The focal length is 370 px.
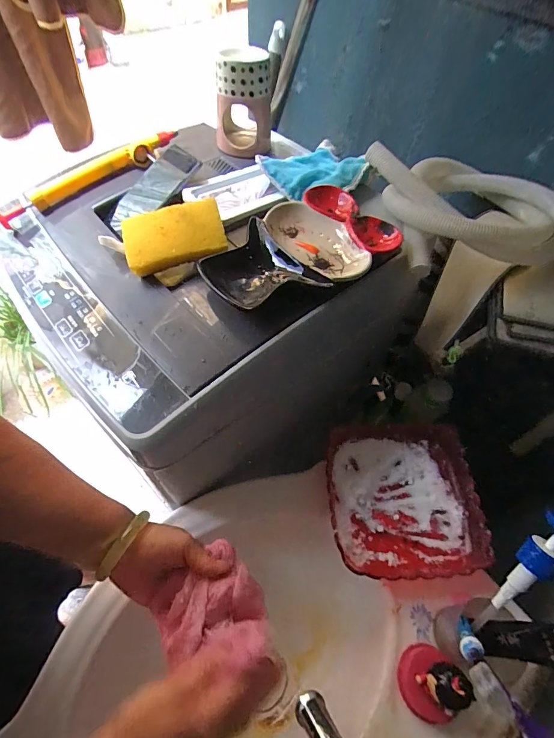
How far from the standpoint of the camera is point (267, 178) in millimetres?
568

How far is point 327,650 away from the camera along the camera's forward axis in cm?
51.2

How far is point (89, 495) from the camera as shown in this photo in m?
0.368

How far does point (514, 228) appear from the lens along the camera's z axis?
441 millimetres

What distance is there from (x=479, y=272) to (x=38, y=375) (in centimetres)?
168.6

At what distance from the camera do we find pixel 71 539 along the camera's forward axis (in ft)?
1.174

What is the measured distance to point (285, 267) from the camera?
0.448m

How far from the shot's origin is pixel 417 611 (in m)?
0.472

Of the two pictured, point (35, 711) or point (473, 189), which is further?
point (473, 189)

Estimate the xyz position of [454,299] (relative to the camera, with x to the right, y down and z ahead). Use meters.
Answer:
(0.287, -0.113, 0.594)

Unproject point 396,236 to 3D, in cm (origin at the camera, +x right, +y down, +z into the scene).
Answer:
(15.4, -17.1, 47.3)

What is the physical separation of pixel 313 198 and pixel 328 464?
397 millimetres

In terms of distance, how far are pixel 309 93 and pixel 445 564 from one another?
38.96 inches

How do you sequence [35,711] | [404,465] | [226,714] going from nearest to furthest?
1. [226,714]
2. [35,711]
3. [404,465]

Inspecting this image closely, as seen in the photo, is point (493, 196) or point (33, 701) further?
point (493, 196)

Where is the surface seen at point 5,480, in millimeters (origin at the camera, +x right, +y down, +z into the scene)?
(-239, 98, 323)

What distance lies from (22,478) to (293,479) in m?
0.348

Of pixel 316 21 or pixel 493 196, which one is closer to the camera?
pixel 493 196

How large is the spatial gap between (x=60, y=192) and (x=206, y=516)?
21.73 inches

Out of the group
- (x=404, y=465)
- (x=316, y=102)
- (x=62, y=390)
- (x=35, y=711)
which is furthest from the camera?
(x=62, y=390)

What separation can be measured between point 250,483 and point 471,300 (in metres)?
0.432

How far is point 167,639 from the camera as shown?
0.380 meters

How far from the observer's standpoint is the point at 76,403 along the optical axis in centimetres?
163.6
